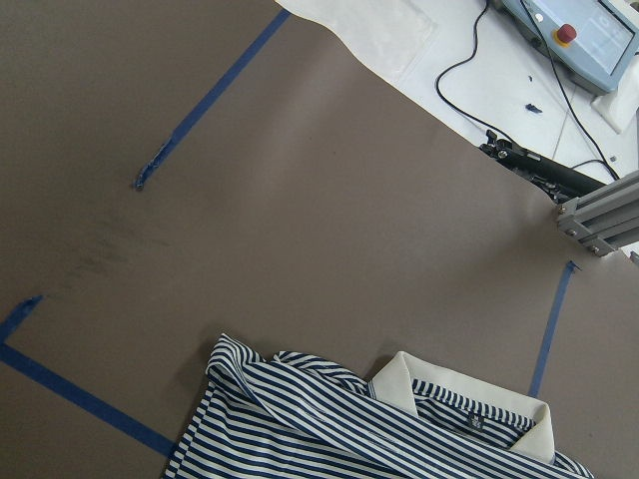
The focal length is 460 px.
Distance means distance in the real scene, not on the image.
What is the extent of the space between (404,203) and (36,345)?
0.33 metres

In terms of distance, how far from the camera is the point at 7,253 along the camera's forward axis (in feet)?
1.06

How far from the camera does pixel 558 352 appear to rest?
461 mm

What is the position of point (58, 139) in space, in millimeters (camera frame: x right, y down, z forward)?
(-203, -80, 360)

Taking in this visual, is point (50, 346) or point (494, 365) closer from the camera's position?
point (50, 346)

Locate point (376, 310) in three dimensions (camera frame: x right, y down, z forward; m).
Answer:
(0.050, 0.060, 0.408)

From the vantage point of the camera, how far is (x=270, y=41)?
463 mm

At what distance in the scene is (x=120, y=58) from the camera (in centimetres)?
40.1

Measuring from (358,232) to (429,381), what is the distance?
0.14 meters

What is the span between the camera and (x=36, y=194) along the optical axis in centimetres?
34.2

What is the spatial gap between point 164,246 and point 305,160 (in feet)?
0.50

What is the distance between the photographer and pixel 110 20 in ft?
1.34

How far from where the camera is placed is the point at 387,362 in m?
0.40

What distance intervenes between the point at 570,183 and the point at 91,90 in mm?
572

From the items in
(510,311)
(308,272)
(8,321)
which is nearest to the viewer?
(8,321)

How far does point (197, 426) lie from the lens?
330 millimetres

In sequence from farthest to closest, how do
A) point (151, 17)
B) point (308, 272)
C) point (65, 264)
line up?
1. point (151, 17)
2. point (308, 272)
3. point (65, 264)

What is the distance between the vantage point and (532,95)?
2.445ft

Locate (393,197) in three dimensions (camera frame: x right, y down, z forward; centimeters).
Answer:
(7.2, -4.4, 45.3)

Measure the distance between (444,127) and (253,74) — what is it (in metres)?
0.21

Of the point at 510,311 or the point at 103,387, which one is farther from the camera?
the point at 510,311

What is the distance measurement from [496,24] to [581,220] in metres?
0.44

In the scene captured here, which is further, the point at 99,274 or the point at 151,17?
the point at 151,17
